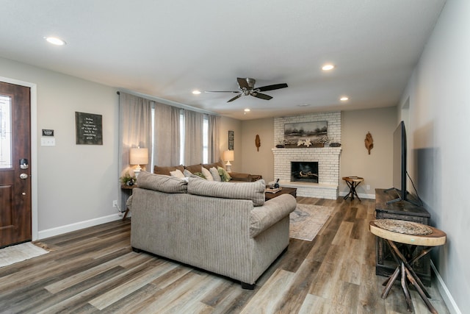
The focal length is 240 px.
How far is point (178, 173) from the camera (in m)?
4.828
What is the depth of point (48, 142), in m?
3.342
